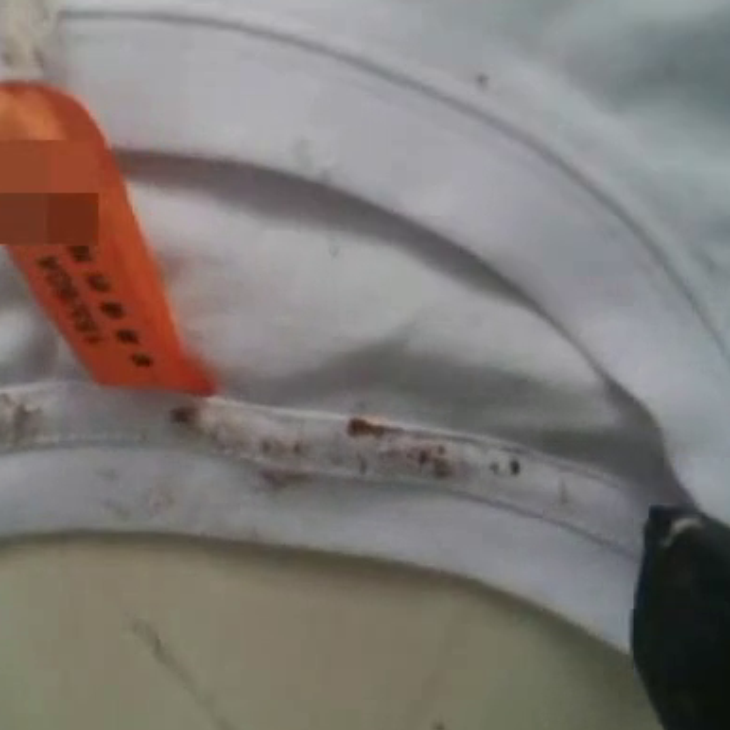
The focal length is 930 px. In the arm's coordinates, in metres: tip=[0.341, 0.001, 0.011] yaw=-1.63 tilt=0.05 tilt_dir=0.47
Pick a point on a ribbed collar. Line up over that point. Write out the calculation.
Ribbed collar: pixel (290, 481)
Spot straight below the gripper: (282, 453)
Offset right in the picture ≈ 0.001 m
Offset up in the picture ≈ -0.005 m
Picture right, in the arm's axes = (cos(yaw), sin(yaw)) = (cos(-1.63), sin(-1.63)) = (-0.059, -0.998)
Picture up, in the arm's axes = (-sin(yaw), cos(yaw)) = (0.998, -0.059)
Move = offset right × picture right + offset up × picture up = 0.001 × (-0.059, -0.998) + (-0.005) × (0.998, -0.059) = (-0.005, -0.001) m
Goal = tip + move = (0.341, 0.001) + (-0.005, -0.001) = (0.336, 0.000) m
Distance to move = √((-0.005)² + (-0.001)²) = 0.005 m
Lined up to begin with (within 0.02 m)? 0.005 < 0.02, so yes
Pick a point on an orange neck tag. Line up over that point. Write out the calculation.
Orange neck tag: pixel (70, 233)
Spot straight below the gripper: (282, 453)
Offset right in the picture ≈ -0.029 m
Offset up in the picture ≈ 0.039 m
Picture right, in the arm's axes = (cos(yaw), sin(yaw)) = (cos(-1.63), sin(-1.63)) = (-0.059, -0.998)
Picture up, in the arm's axes = (-sin(yaw), cos(yaw)) = (0.998, -0.059)
Move = offset right × picture right + offset up × picture up = -0.029 × (-0.059, -0.998) + 0.039 × (0.998, -0.059) = (0.041, 0.027) m
Goal = tip + move = (0.341, 0.001) + (0.041, 0.027) = (0.382, 0.028) m
Distance to move = √(0.041² + 0.027²) = 0.049 m
Lined up to begin with (within 0.02 m)? 0.049 ≥ 0.02, so no
